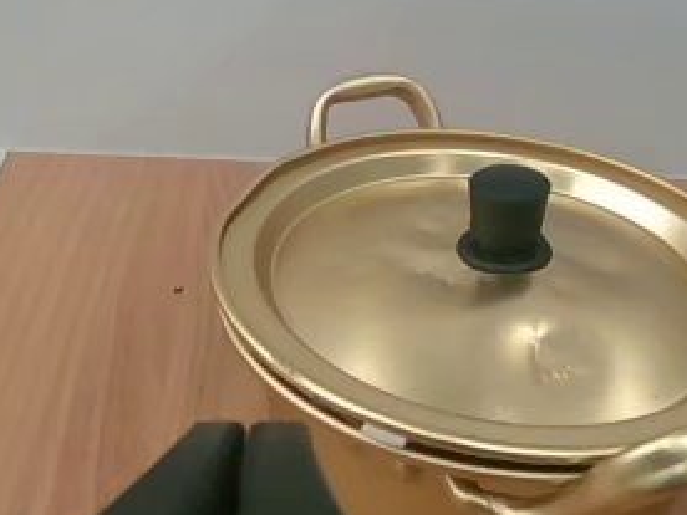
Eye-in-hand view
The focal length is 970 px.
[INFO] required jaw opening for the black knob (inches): 0.8
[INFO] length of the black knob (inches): 1.2
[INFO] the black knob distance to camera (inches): 11.0
